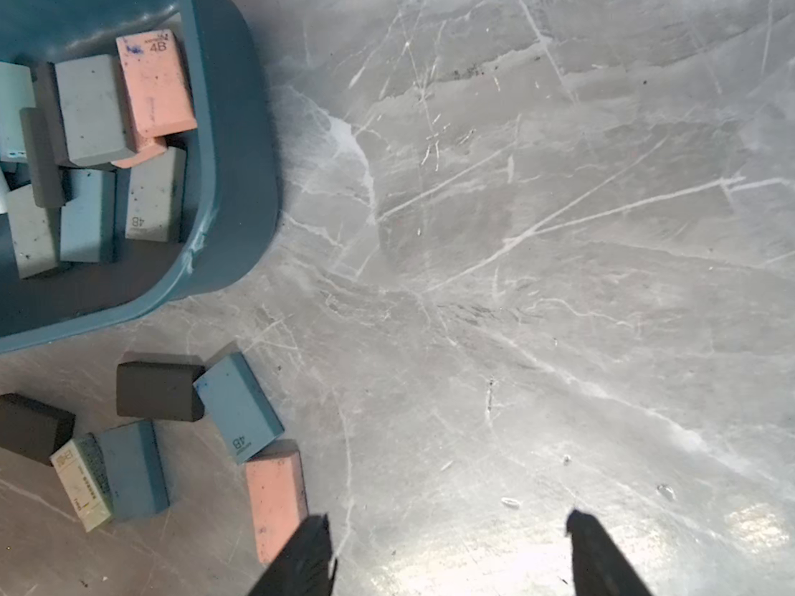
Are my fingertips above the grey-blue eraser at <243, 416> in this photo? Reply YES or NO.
NO
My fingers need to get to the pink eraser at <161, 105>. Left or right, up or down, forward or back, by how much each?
13.5 cm to the left / 5.1 cm up / 16.7 cm forward
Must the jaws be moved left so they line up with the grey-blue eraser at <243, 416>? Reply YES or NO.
YES
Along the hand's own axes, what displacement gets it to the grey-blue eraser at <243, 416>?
10.1 cm to the left / 7.5 cm down / 11.4 cm forward
